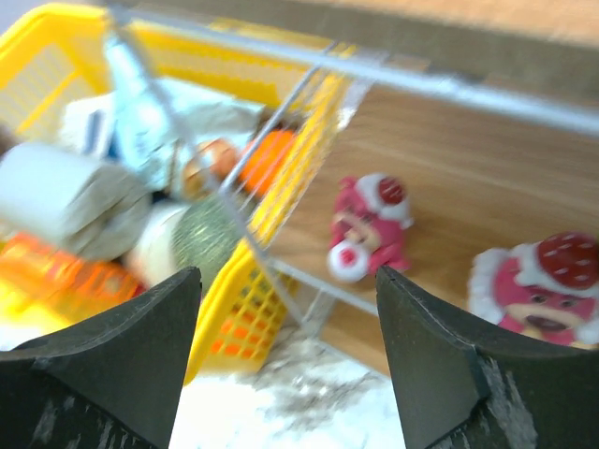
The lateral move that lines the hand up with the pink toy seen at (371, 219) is 0.039m right.
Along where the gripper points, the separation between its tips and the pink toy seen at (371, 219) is 0.032m.
